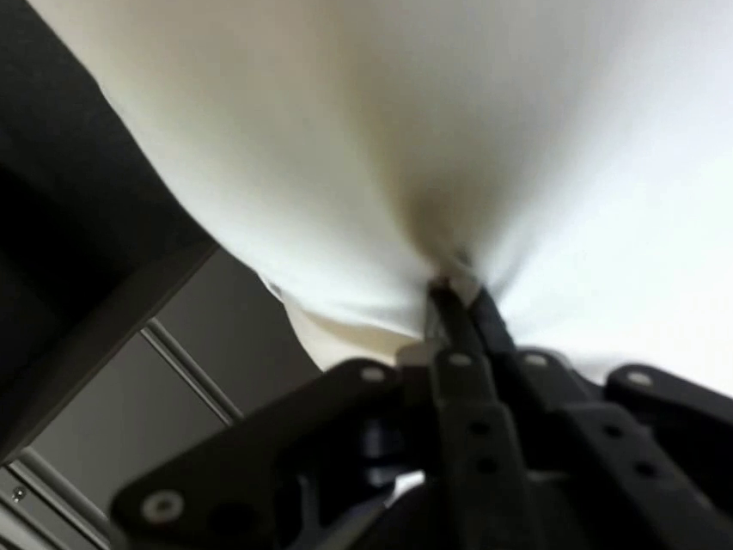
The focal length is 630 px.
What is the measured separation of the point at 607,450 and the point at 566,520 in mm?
13

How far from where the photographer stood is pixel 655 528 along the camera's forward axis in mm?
77

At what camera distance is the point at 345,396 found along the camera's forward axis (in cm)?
11.2

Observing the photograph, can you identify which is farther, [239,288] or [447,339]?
[239,288]

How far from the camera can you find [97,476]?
1.027 metres

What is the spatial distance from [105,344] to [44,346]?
1.711 ft

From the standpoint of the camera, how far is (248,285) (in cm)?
132.5

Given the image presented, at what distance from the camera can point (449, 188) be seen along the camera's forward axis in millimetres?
168

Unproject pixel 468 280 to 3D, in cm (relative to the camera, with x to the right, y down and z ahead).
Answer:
(2.7, 0.1, 17.1)

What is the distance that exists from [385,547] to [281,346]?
1285 millimetres

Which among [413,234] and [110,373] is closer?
[413,234]

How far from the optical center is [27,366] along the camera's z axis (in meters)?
1.558

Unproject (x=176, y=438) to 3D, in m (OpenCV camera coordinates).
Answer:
(-0.352, 0.303, 1.150)

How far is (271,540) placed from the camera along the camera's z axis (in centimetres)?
8.8

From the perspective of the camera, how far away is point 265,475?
92 millimetres

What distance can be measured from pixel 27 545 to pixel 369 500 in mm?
1113

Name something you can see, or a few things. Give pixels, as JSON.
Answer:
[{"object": "pale cloth", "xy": [595, 163]}]
